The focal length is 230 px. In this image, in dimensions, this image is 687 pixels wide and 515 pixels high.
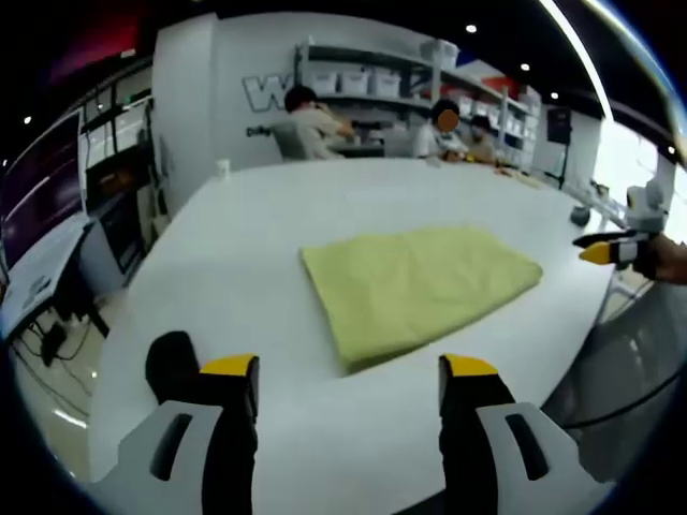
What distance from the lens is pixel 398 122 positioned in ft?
8.509

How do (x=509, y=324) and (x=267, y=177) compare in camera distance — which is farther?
(x=267, y=177)

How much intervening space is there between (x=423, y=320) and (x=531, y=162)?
210.93 inches

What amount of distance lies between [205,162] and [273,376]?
2541mm

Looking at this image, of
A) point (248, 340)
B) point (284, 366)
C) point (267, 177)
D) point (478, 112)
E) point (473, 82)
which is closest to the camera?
point (284, 366)

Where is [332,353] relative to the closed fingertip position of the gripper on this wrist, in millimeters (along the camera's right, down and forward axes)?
(-13, 45, 88)

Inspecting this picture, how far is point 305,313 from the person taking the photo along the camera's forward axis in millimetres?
257

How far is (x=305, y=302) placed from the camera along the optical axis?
0.895ft

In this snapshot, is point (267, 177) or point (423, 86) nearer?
point (267, 177)

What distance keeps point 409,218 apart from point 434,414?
40.2 centimetres

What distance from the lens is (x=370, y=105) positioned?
97.78 inches

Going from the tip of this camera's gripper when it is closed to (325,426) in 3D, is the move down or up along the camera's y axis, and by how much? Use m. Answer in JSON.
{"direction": "down", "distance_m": 0.088}

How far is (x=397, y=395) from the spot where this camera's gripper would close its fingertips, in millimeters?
98

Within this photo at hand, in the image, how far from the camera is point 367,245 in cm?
37.5

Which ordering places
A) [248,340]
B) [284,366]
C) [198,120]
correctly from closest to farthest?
[284,366]
[248,340]
[198,120]

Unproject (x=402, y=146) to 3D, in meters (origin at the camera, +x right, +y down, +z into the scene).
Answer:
(0.521, -1.075, 1.986)

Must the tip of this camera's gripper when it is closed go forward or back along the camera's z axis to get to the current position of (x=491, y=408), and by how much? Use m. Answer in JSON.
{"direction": "back", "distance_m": 0.070}

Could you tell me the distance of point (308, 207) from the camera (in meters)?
0.527

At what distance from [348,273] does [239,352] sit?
0.176 metres

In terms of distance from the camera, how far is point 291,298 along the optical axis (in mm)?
277

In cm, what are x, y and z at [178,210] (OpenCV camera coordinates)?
(-193.3, -53.3, 204.3)

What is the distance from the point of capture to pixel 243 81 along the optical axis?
1.797m

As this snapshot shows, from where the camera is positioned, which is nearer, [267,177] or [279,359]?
[279,359]

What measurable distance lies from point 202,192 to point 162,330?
0.668 m

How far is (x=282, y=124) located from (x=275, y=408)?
1.580 metres

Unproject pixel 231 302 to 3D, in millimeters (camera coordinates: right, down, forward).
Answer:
(-151, 58, 265)

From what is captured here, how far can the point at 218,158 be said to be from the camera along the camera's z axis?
2.088 m
